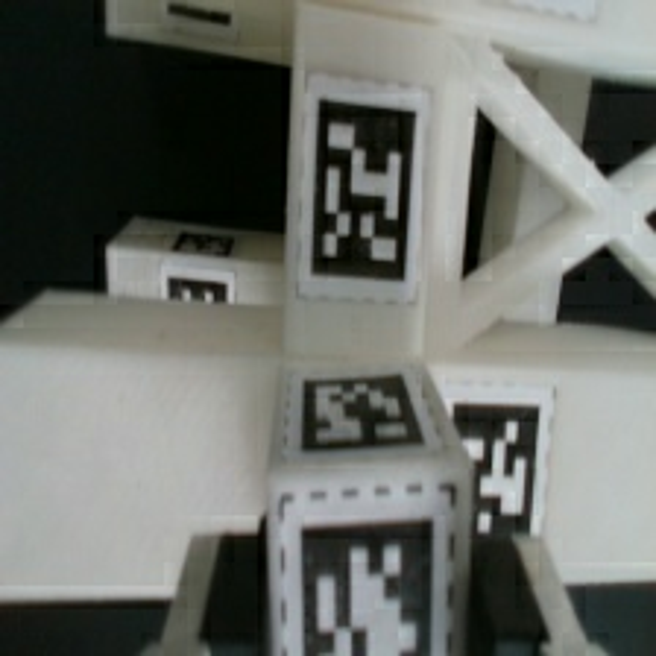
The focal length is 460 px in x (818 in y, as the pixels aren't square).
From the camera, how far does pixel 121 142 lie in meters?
0.18

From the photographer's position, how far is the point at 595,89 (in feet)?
0.62

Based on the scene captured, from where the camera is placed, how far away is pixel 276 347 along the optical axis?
0.11m

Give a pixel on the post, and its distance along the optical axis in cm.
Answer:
(367, 543), 7.0 cm

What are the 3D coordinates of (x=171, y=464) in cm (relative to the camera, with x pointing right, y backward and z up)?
(-3.6, -10.5, -1.8)

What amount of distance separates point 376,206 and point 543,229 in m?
0.05

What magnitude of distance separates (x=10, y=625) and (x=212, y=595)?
191 mm

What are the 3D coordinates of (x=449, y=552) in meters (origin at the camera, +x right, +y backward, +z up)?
(0.018, -0.071, -0.020)

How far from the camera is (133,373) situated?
10.2cm

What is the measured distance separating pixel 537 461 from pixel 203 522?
81 mm

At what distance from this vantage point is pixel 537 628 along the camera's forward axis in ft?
0.22

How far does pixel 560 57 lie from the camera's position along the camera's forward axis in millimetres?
104

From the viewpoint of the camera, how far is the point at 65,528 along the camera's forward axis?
10.5 centimetres

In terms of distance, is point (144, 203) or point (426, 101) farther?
point (144, 203)

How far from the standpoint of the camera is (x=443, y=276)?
10.9 cm

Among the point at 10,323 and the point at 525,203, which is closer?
the point at 10,323

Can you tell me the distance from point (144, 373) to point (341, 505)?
5.4 centimetres

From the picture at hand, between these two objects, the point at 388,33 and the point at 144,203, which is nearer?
the point at 388,33
